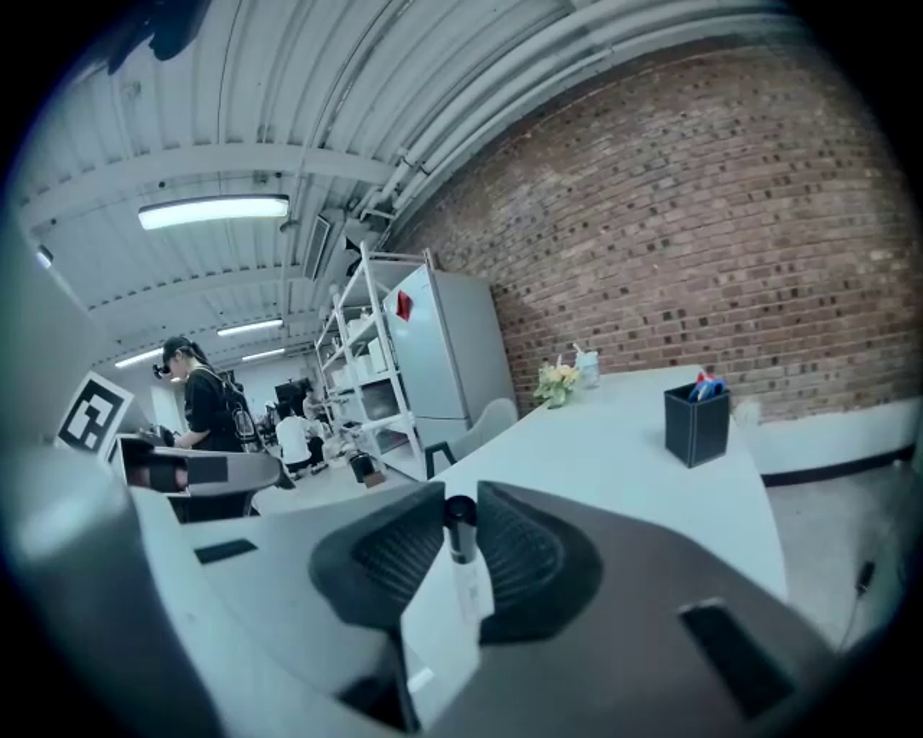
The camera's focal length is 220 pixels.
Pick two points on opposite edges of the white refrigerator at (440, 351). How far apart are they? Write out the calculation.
Physical size: about 71.5 cm
Edge pixels: (396, 362), (500, 338)
Size in pixels = sqrt((500 - 396)^2 + (362 - 338)^2) = 107 px
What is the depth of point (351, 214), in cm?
186.6
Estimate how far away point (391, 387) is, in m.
2.33
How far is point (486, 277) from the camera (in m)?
1.55
